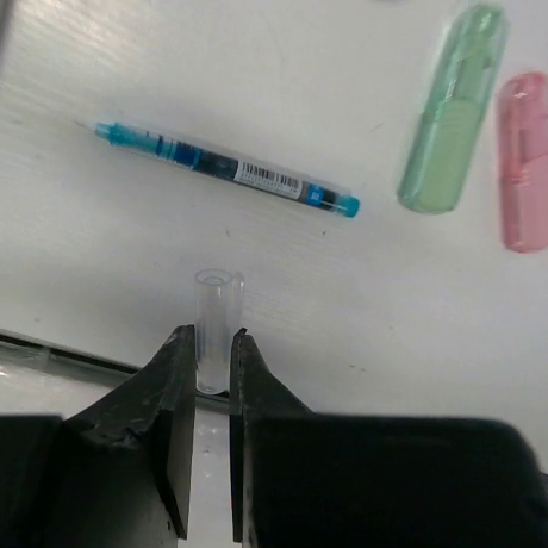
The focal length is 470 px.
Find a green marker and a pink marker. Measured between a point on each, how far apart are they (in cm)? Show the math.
Green marker: at (452, 110), depth ≈ 19.6 cm
Pink marker: at (531, 161), depth ≈ 21.4 cm
Offset across the image ≈ 4.9 cm
Depth offset = 21.4 − 19.6 = 1.8 cm
Distance = √(offset across the image² + depth offset²) = √(4.9² + 1.8²) = 5.2 cm
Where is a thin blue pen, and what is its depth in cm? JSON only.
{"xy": [228, 170], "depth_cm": 18.9}
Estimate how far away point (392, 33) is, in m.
0.189
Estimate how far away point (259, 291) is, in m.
0.220
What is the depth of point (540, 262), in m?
0.250
